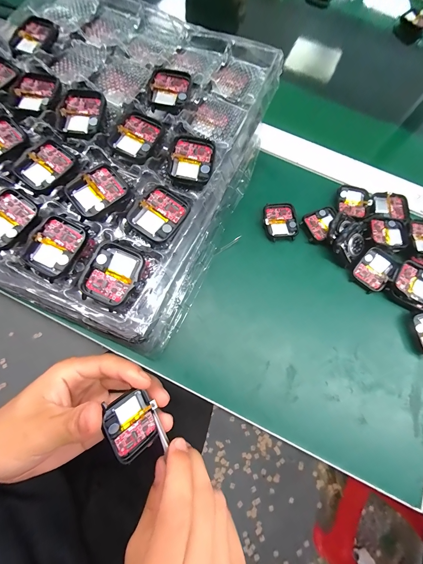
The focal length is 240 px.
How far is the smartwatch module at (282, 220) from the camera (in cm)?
28.0
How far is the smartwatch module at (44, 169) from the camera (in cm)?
19.5
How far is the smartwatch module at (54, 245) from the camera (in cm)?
18.0
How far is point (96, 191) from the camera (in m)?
0.19
